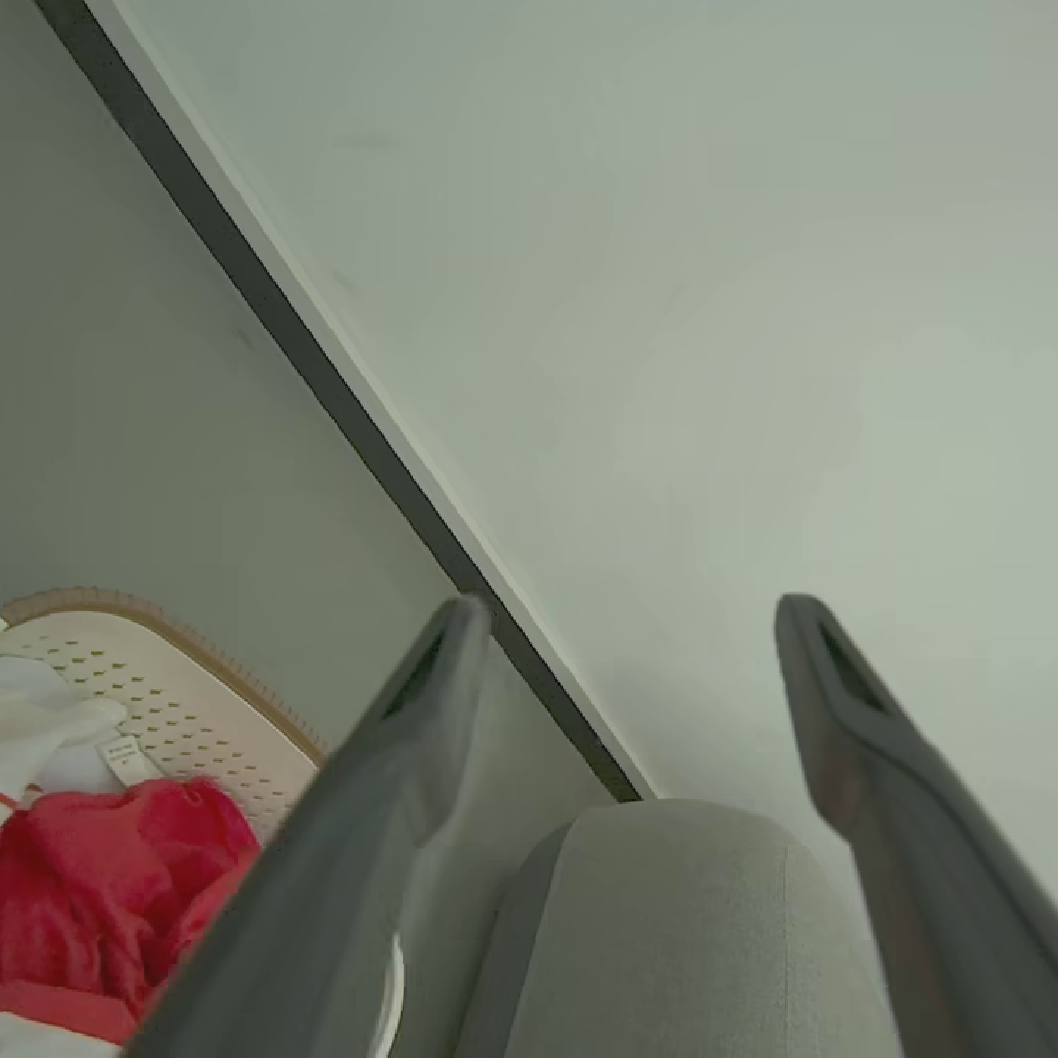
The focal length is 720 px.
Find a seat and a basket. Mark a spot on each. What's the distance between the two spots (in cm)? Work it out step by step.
Seat: pixel (672, 927), depth: about 60.4 cm
Basket: pixel (188, 697), depth: about 40.4 cm
Gap in the image plane: about 37.3 cm
Depth gap = 60.4 - 40.4 = 20.0 cm
Distance = sqrt(gap in the image plane^2 + depth gap^2) = sqrt(37.3^2 + 20.0^2) = 42.3 cm
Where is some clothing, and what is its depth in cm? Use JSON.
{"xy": [69, 883], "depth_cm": 35.0}
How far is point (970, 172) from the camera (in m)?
0.52
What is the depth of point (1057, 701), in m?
0.81
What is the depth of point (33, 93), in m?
0.53
